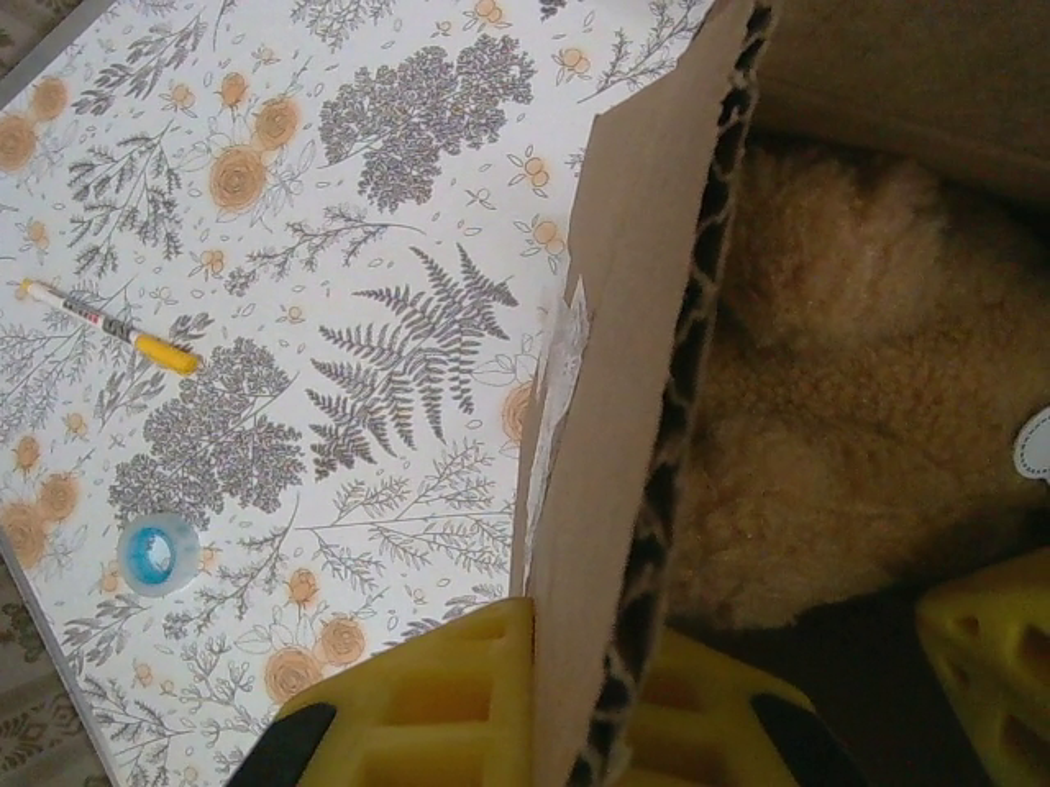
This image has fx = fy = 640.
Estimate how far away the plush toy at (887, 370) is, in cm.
13.5
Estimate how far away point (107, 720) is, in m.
0.408
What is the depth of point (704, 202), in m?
0.053
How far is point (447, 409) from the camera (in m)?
0.358
